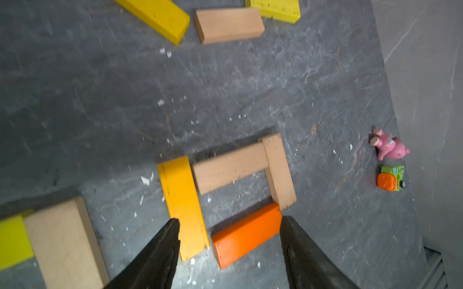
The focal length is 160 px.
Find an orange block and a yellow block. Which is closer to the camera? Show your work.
Orange block: pixel (246, 234), depth ~ 18.2 cm
Yellow block: pixel (176, 176), depth ~ 15.6 cm
Comparison: 15.6 < 18.2
Closer: yellow block
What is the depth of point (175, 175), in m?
0.156
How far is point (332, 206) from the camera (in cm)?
26.1
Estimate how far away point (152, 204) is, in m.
0.159
